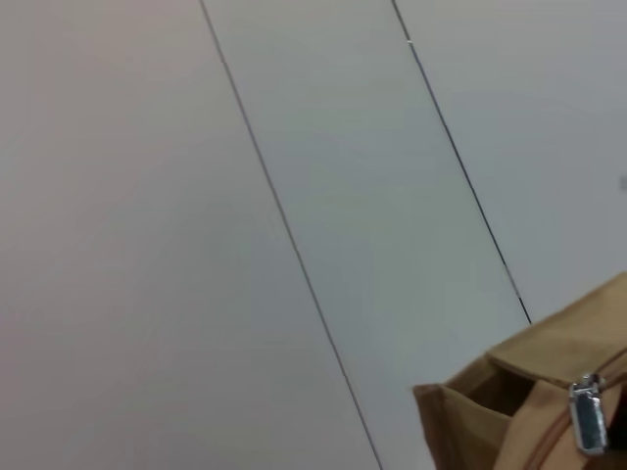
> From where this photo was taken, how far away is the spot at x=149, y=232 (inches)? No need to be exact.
Roughly 19 inches.
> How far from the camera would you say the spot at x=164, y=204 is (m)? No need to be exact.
Roughly 0.50 meters.
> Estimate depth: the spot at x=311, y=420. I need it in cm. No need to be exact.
Roughly 53 centimeters.
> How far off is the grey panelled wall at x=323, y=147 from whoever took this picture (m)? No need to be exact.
Roughly 0.69 meters.
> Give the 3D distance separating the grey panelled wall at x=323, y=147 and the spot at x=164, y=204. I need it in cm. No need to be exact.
Roughly 25 centimeters.
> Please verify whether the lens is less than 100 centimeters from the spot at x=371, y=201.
Yes.
